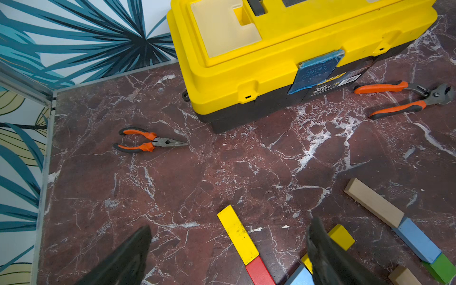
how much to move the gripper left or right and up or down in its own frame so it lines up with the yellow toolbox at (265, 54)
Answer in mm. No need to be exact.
43 mm to the right and 88 mm up
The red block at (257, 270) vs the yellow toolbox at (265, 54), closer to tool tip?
the yellow toolbox
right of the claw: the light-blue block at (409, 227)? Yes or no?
yes
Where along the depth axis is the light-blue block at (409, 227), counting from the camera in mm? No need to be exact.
270 mm
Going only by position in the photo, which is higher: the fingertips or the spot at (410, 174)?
the spot at (410, 174)
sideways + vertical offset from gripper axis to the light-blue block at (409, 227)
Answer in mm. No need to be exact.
309 mm to the right and 156 mm down
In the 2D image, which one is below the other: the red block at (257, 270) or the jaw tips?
the red block at (257, 270)
